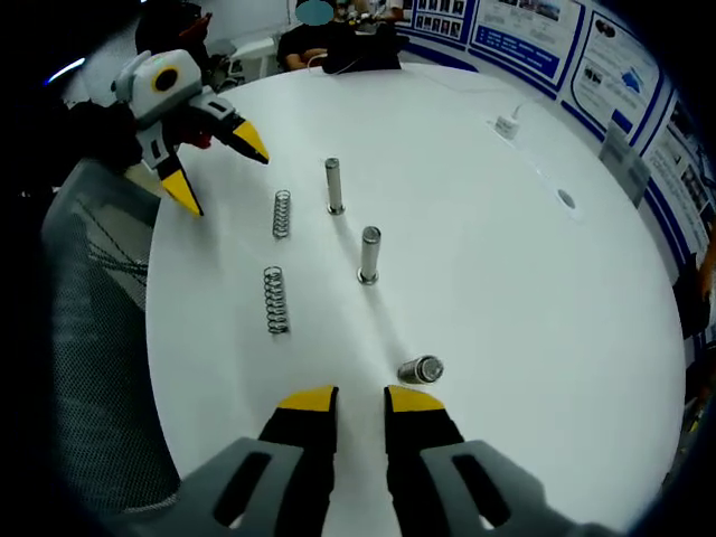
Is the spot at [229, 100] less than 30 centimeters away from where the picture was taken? no
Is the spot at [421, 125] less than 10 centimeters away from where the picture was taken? no
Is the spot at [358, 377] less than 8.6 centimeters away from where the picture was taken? no
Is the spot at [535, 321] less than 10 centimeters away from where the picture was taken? no
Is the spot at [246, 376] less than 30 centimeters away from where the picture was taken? yes
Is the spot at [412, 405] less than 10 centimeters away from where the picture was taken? yes
